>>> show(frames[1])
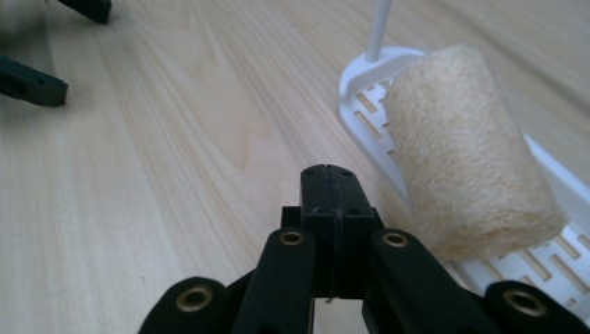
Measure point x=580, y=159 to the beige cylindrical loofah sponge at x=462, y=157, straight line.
roughly 10.2 cm
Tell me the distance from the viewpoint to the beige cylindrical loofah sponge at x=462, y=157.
roughly 10.7 cm
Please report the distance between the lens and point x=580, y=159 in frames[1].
roughly 15.6 cm
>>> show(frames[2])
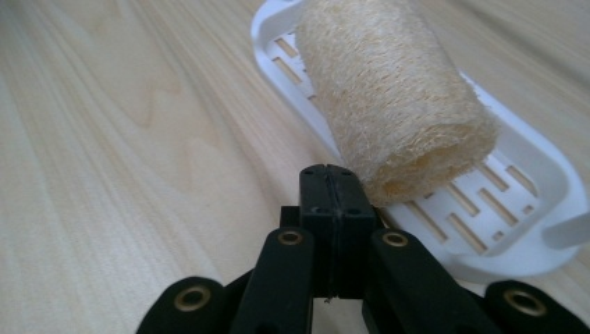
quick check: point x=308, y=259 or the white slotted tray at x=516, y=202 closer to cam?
point x=308, y=259
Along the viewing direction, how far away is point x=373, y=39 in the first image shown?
roughly 16.3 cm
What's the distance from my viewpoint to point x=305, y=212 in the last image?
roughly 7.6 cm
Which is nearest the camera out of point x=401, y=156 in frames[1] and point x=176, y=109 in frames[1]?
point x=401, y=156 in frames[1]
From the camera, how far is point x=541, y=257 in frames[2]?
roughly 9.6 cm
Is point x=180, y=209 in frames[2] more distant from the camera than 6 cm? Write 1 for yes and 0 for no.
1
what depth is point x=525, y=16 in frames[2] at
roughly 16.8 cm
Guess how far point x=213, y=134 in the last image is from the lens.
roughly 14.1 cm
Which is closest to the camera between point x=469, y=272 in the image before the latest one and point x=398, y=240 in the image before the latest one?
point x=398, y=240 in the image before the latest one
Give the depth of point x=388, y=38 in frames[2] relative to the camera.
roughly 9.6 cm
